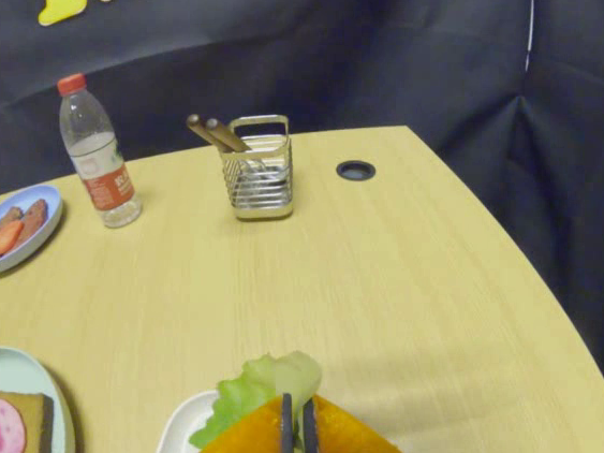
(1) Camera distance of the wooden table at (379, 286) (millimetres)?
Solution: 323
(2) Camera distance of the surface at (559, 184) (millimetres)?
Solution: 603
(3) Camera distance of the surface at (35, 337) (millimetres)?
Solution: 272
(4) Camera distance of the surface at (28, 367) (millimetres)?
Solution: 221
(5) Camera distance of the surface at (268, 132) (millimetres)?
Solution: 736
